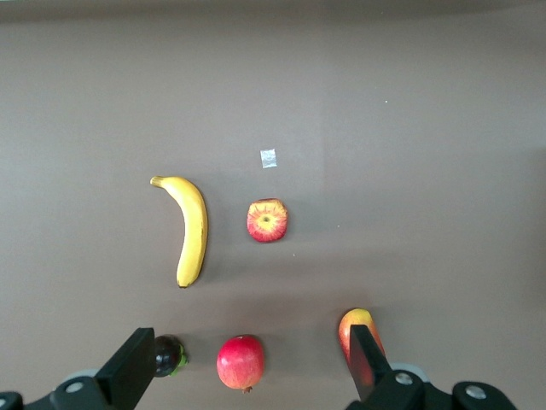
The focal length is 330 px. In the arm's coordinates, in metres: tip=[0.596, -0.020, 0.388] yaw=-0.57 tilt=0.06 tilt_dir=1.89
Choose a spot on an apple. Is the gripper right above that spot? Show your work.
Apple: pixel (268, 213)
Going straight down, the gripper lands at: (279, 238)
Offset right in the image ≈ -0.016 m
Offset up in the image ≈ 0.036 m
Image right, in the arm's axes = (cos(yaw), sin(yaw)) = (cos(-0.57), sin(-0.57)) = (0.842, -0.540)
Image up, in the arm's axes = (-sin(yaw), cos(yaw)) = (0.540, 0.842)
Move = offset right × image right + offset up × image up = -0.016 × (0.842, -0.540) + 0.036 × (0.540, 0.842) = (0.006, 0.039) m
Target = tip + move = (0.596, -0.020) + (0.006, 0.039) = (0.602, 0.019) m
Distance to move = √(0.006² + 0.039²) = 0.039 m
Lined up (within 0.02 m)? 0.039 ≥ 0.02, so no
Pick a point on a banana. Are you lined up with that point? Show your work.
Banana: pixel (184, 192)
Going straight down, the gripper lands at: (279, 238)
Offset right in the image ≈ -0.153 m
Offset up in the image ≈ 0.070 m
Image right, in the arm's axes = (cos(yaw), sin(yaw)) = (cos(-0.57), sin(-0.57)) = (0.842, -0.540)
Image up, in the arm's axes = (-sin(yaw), cos(yaw)) = (0.540, 0.842)
Move = offset right × image right + offset up × image up = -0.153 × (0.842, -0.540) + 0.070 × (0.540, 0.842) = (-0.091, 0.142) m
Target = tip + move = (0.596, -0.020) + (-0.091, 0.142) = (0.505, 0.122) m
Distance to move = √((-0.091)² + 0.142²) = 0.169 m
Lined up (within 0.02 m)? 0.169 ≥ 0.02, so no
